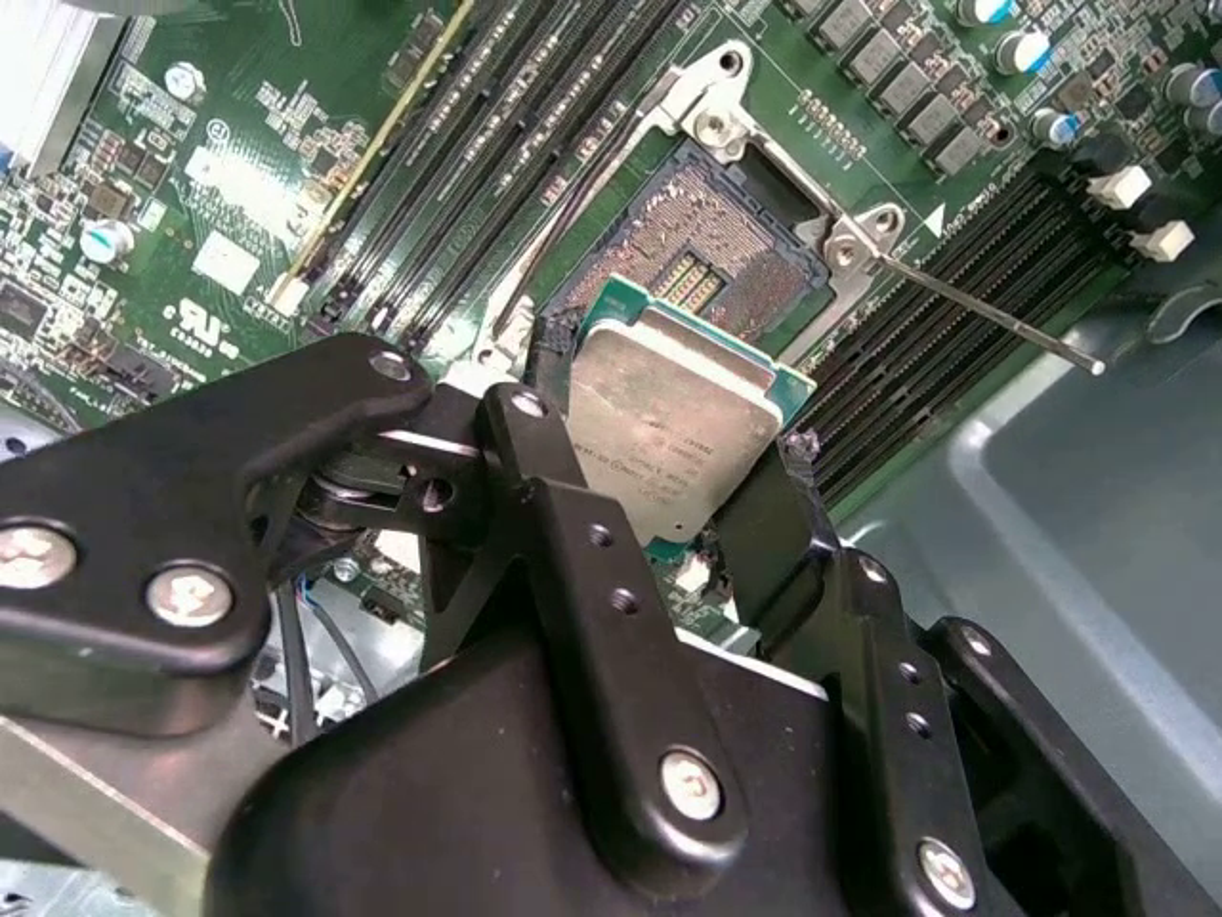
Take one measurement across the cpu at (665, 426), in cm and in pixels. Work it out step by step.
True size: about 4.1 cm
Edges: (571, 373), (747, 473)
Apparent size = sqrt((747 - 571)^2 + (473 - 373)^2) = 202 px
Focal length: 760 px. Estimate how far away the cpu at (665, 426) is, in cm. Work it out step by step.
Distance = focal length * true size / apparent size = 760 * 4.1 / 202 = 15.4 cm
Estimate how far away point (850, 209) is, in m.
0.19
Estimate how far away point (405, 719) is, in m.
0.07
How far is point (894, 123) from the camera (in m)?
0.18
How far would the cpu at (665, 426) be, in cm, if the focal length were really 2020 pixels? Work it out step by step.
Distance = focal length * true size / apparent size = 2020 * 4.1 / 202 = 41.0 cm
